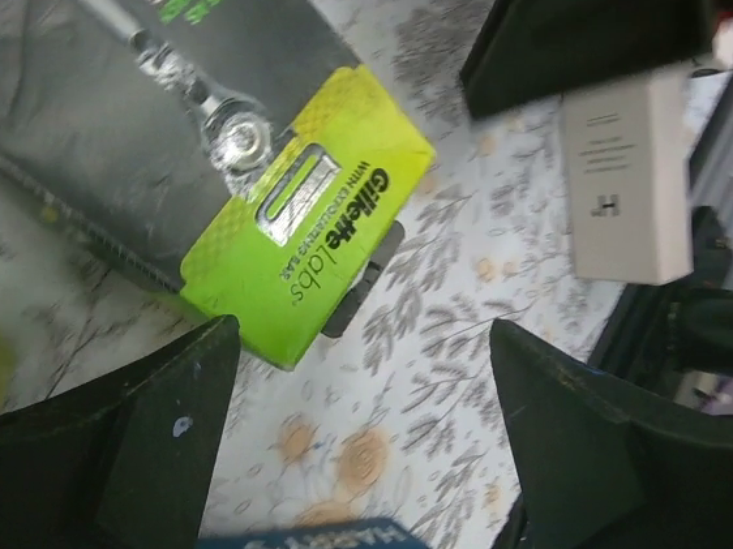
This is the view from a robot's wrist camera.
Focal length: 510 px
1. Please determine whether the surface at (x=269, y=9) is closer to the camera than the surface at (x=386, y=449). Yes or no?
yes
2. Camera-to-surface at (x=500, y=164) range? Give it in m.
0.284
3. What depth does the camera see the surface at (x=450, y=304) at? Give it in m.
0.270
